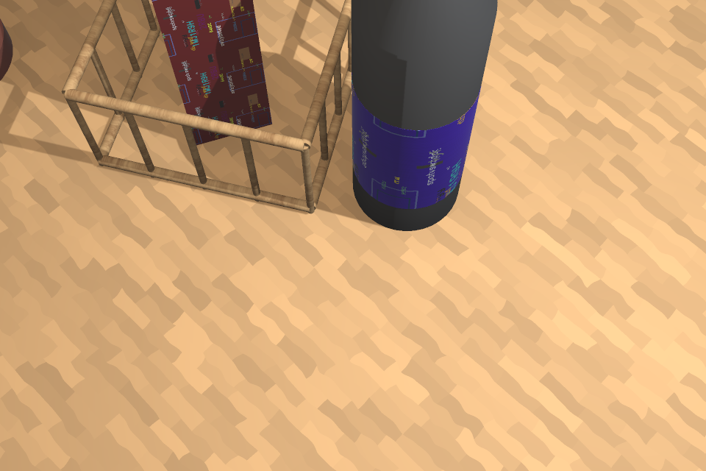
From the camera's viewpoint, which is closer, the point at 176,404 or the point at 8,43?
the point at 176,404

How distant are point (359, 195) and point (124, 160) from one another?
7.79 inches

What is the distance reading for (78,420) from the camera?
0.684 m

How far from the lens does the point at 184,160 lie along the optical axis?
776 mm

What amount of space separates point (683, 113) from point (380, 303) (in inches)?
12.36

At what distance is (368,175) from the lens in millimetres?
692

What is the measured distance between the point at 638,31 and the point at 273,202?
0.365 meters

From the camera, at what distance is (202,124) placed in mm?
666

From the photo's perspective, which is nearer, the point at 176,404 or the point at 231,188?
the point at 176,404

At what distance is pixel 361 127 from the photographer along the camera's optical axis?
64.3 centimetres

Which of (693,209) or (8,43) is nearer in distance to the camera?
(693,209)

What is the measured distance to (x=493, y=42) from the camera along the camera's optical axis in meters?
0.826

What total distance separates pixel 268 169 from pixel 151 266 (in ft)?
0.413

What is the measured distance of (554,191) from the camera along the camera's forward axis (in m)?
0.762

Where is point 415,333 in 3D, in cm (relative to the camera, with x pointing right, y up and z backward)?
(4.8, -7.5, -71.1)

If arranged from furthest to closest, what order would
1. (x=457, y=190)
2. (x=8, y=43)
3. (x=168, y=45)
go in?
(x=8, y=43)
(x=457, y=190)
(x=168, y=45)

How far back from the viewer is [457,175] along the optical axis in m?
0.700

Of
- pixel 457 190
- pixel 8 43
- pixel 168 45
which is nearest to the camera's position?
pixel 168 45

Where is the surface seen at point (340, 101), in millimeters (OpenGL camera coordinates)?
(-10, 110, -765)

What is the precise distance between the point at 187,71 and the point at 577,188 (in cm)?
32.8

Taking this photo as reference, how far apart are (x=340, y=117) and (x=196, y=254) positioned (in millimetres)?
167

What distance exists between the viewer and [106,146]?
771mm

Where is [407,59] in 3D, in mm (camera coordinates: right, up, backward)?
(32, 102, -539)
